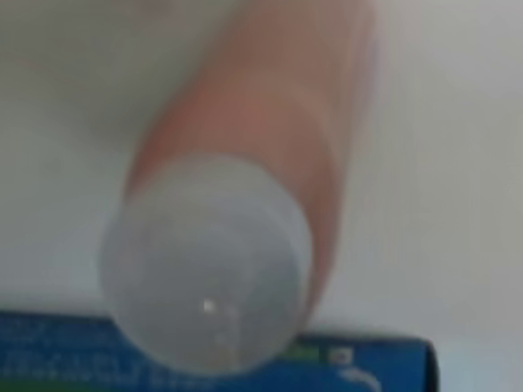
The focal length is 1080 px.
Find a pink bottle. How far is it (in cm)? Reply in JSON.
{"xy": [217, 253], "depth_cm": 13.3}
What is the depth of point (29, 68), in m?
0.26
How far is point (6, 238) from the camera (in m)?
0.28
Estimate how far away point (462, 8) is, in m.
0.23
